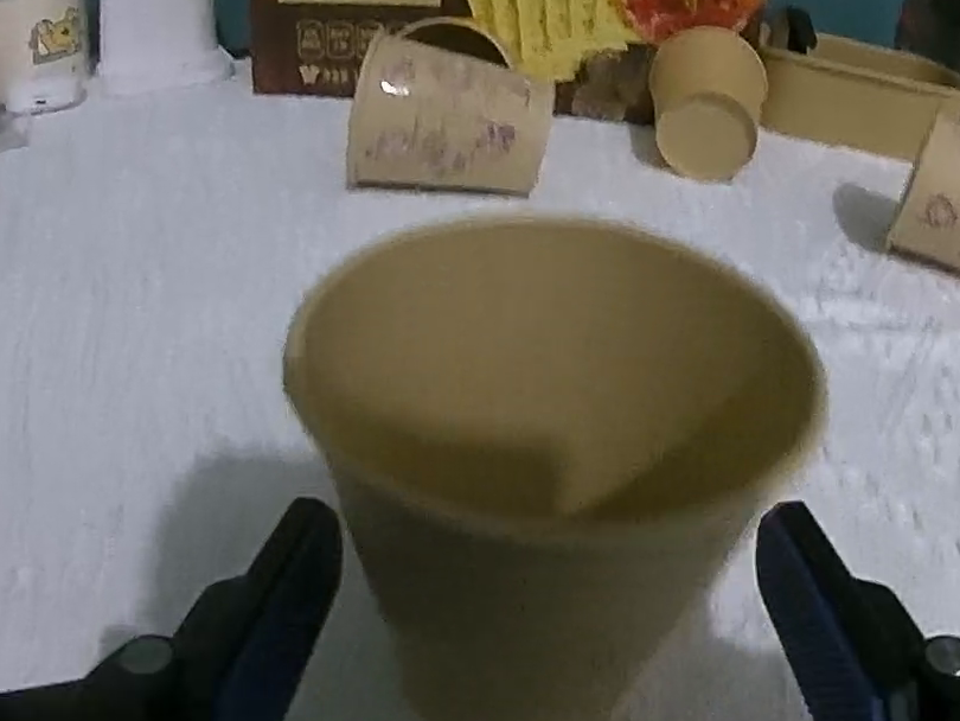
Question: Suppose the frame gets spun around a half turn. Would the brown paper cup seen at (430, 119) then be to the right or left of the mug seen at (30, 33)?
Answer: Left.

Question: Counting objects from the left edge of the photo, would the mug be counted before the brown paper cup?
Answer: Yes.

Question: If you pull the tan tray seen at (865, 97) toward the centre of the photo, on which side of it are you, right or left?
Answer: Left.

